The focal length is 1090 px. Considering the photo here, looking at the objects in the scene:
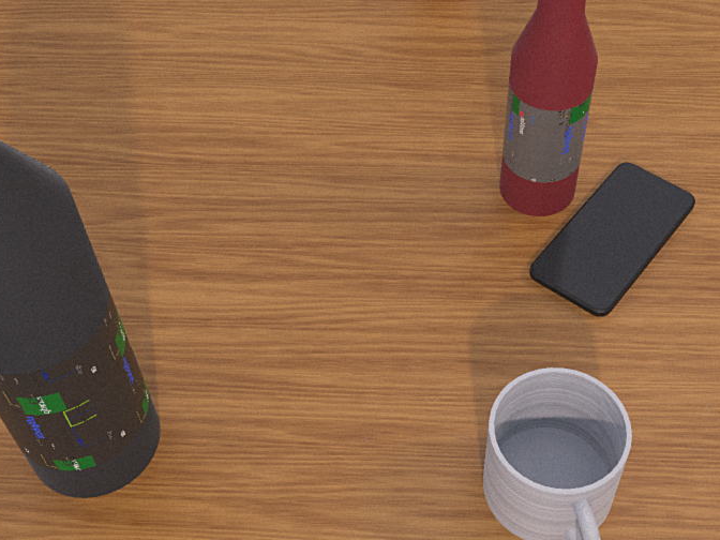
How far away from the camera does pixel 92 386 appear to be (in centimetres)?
62.8

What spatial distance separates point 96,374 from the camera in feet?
2.052

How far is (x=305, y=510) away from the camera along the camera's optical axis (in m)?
0.704

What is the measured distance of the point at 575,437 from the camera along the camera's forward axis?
722 millimetres

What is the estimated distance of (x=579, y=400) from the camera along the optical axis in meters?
0.689

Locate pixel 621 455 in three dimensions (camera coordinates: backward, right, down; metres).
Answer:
(-0.652, 0.158, 0.112)

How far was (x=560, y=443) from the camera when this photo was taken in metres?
0.720

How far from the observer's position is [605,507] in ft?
2.183

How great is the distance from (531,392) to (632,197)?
0.747 ft

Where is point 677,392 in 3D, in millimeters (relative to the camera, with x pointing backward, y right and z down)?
(-743, 219, 85)

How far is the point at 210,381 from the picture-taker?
765 millimetres

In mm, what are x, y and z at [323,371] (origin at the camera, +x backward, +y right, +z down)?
(-767, -26, 71)

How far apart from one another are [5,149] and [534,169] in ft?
1.327

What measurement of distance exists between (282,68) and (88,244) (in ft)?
1.354

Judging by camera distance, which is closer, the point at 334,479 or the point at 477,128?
the point at 334,479

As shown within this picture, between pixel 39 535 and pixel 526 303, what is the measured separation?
0.370 m

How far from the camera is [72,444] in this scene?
2.162 ft

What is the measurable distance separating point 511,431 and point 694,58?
1.365 ft
